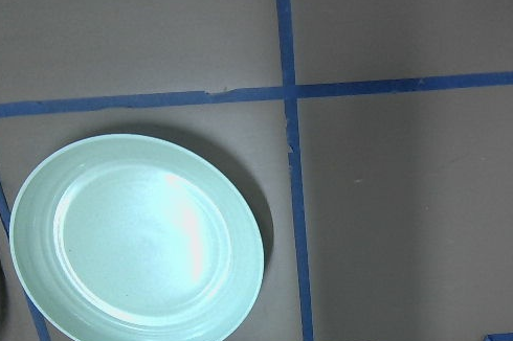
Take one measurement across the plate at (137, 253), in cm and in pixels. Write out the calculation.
Real span: about 19.4 cm
Opposite edges: (21, 190), (252, 305)
Span in pixels = sqrt((252 - 21)^2 + (305 - 190)^2) = 258 px
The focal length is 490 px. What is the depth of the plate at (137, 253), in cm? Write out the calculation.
Depth = focal length * real span / span in pixels = 490 * 19.4 / 258 = 36.8 cm
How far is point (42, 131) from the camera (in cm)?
37.2
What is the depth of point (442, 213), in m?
0.410
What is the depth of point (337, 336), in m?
0.452
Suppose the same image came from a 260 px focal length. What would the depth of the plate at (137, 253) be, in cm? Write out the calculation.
Depth = focal length * real span / span in pixels = 260 * 19.4 / 258 = 19.6 cm
